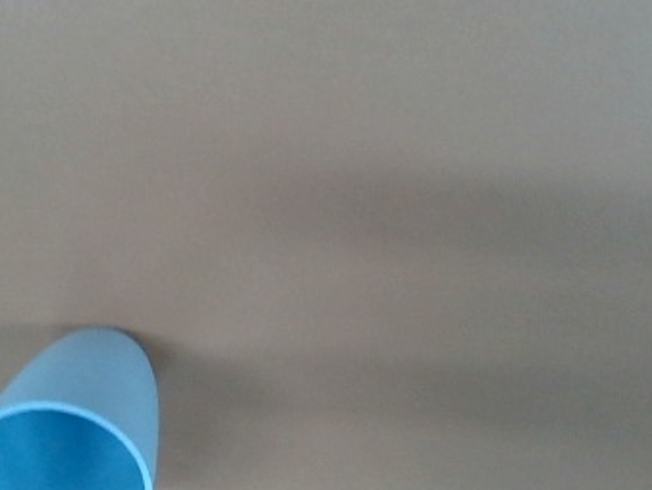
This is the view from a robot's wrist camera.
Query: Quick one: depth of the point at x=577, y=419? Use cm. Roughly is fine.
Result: Around 41 cm.
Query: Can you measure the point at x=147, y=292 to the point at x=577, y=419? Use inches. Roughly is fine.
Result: About 9 in, straight-line.
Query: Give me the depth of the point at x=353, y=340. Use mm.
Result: Somewhere near 384 mm.
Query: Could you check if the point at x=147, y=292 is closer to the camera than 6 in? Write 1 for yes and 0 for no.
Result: 0
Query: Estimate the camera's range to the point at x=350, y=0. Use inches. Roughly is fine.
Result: The depth is 13 in.
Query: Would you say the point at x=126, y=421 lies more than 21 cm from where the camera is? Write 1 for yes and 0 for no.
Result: 1
